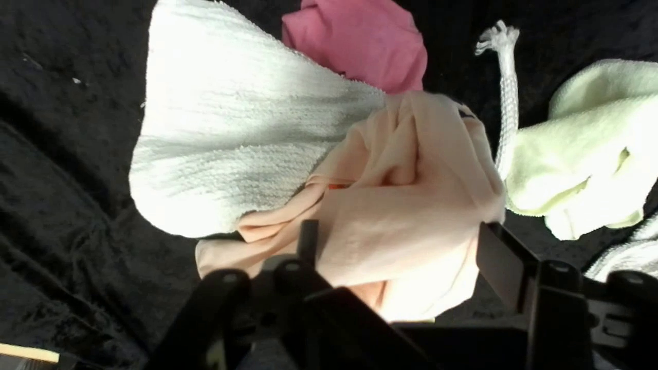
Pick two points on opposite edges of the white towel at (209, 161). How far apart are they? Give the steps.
True span ≈ 14.0 cm
Edges: (170, 232), (277, 41)
Apparent span = √((277 - 170)² + (232 - 41)²) = 219 px
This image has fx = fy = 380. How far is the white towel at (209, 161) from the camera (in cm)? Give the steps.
Depth = focal length · true span / apparent span = 380 · 14.0 / 219 = 24.3 cm
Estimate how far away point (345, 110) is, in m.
0.253
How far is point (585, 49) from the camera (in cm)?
30.9
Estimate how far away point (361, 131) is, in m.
0.222
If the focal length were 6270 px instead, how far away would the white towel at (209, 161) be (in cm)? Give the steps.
Depth = focal length · true span / apparent span = 6270 · 14.0 / 219 = 400.8 cm
